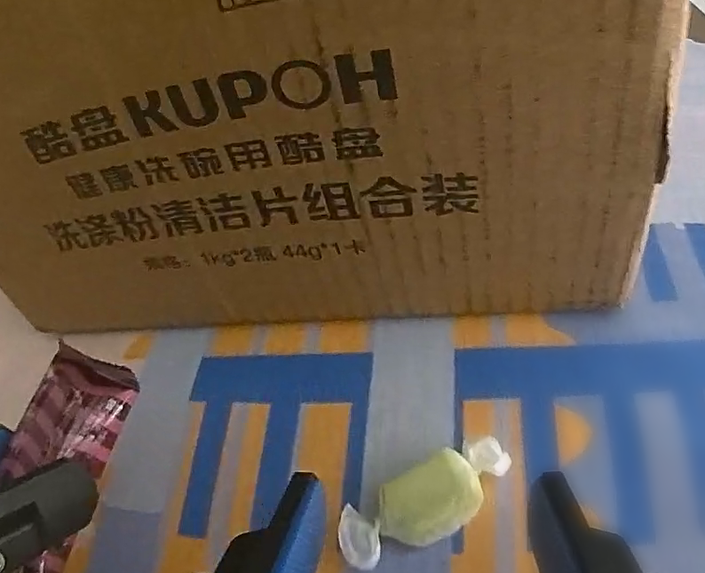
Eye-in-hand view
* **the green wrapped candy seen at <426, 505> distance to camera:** 0.12 meters
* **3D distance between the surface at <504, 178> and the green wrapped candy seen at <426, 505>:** 0.08 meters
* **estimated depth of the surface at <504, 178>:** 0.12 meters
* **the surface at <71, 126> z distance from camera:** 0.12 meters
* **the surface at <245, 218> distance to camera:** 0.14 meters
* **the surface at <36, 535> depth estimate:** 0.10 meters
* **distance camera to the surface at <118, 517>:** 0.15 meters
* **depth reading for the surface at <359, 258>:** 0.15 meters
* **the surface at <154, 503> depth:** 0.15 meters
